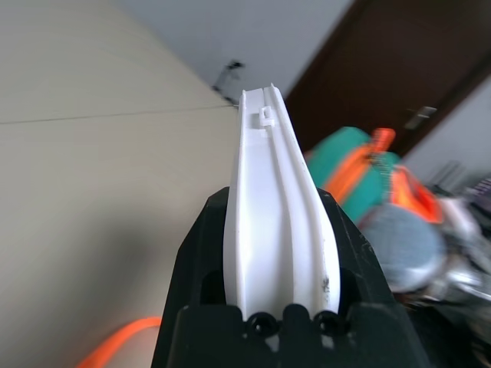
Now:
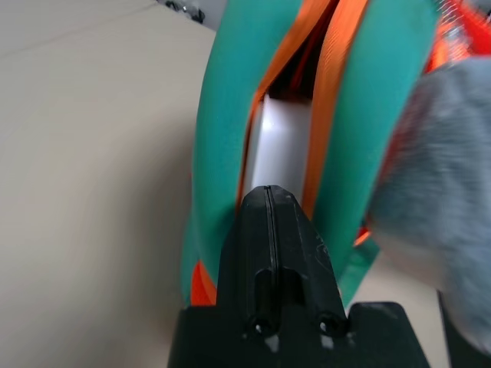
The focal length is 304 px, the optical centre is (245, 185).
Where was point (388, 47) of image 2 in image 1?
[378, 180]
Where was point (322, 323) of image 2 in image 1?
on the gripper
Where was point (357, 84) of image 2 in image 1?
[364, 189]
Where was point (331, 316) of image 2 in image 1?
on the gripper
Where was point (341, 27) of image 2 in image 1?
[363, 168]
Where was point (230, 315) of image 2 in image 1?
on the gripper
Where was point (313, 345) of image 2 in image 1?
on the gripper
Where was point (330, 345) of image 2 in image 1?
on the gripper
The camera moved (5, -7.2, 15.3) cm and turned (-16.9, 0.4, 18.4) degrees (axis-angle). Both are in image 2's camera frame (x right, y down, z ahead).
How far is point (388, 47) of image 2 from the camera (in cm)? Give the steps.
In image 1: (378, 180)
Lens distortion: small
Corrected for the turn = (378, 180) rotated by (16.9, -0.4, -18.4) degrees = (361, 43)
Disparity in x = 361 - 388 = -27 px
Pixels from centre = 361 - 245 = 116 px
Depth = (focal length * move right - pixels from centre * move ahead) / disparity = (304 * 5 - 116 * 15.3) / (-27) = (1520 - 1774.8) / (-27) = -254.8 / (-27) = 9.4 cm
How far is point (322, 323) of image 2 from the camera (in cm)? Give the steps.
In image 1: it moves with the camera, so can't triangulate
Estimated depth ≈ 6.2 cm
